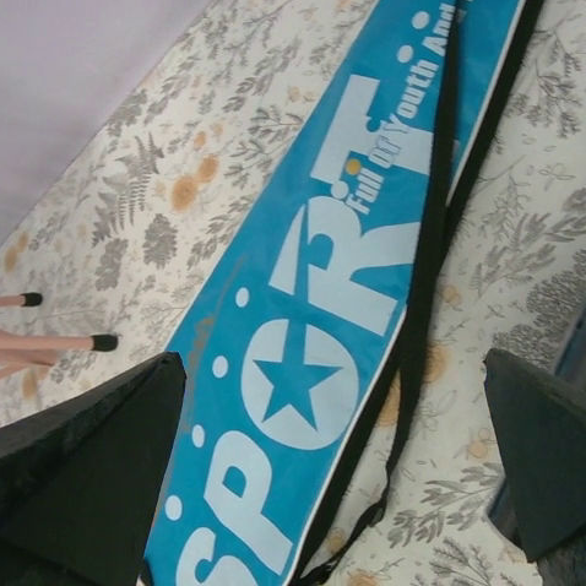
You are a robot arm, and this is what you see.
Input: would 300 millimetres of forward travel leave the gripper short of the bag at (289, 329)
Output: Nope
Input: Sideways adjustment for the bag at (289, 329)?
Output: 35 millimetres left
